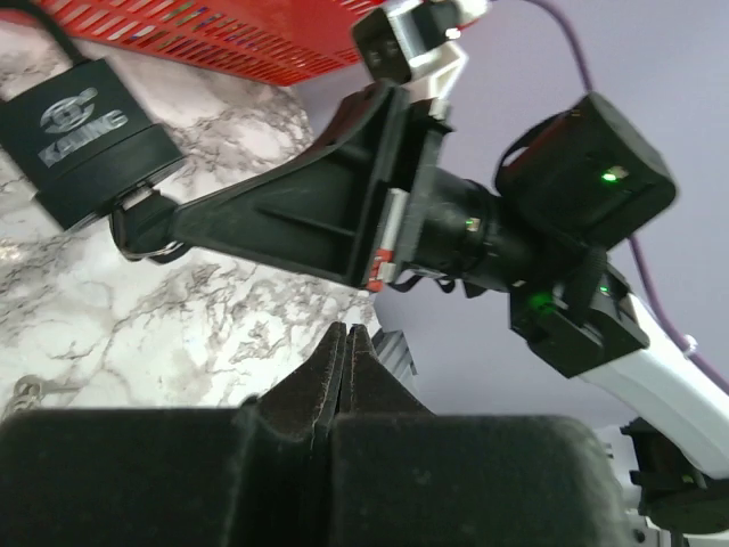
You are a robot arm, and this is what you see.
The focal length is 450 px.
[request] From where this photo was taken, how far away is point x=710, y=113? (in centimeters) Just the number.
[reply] 53.5
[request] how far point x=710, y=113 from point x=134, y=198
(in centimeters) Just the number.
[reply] 64.4
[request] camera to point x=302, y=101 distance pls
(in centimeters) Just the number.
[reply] 71.8
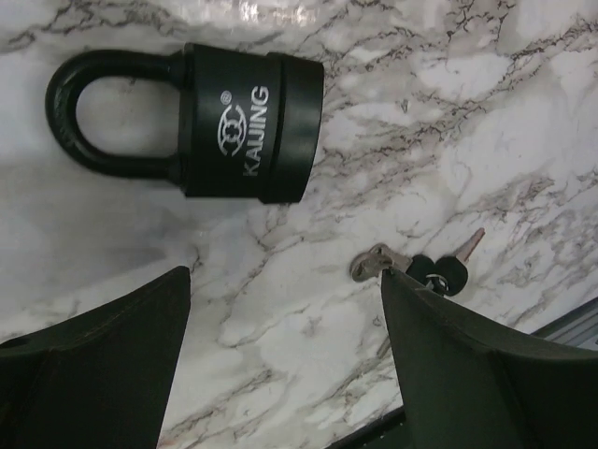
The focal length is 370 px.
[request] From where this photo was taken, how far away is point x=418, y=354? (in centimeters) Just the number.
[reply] 10.4
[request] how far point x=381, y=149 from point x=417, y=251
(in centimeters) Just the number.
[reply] 8.9
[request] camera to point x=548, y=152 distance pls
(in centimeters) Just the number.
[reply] 29.2
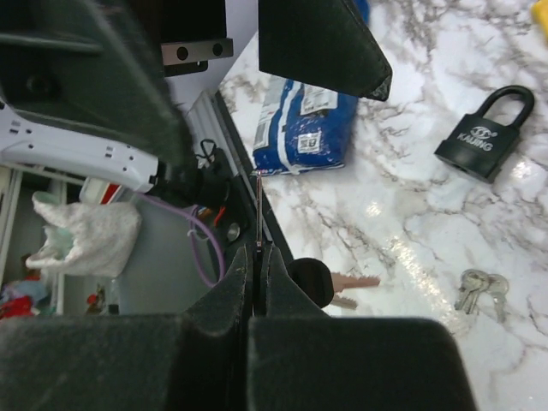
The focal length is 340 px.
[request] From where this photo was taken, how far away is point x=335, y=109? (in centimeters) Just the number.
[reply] 41.9
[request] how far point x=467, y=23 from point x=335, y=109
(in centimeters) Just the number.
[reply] 16.5
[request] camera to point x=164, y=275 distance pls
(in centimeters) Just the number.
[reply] 70.3
